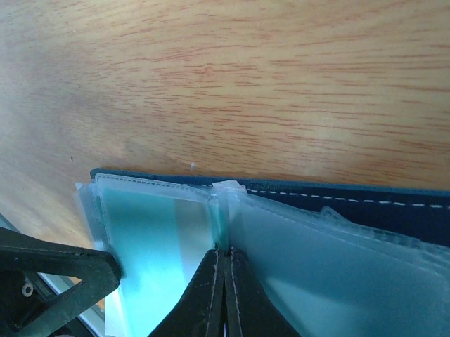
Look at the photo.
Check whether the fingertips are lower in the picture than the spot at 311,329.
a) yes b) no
b
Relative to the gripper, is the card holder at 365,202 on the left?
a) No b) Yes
a
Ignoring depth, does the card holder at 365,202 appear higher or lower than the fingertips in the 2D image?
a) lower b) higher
b
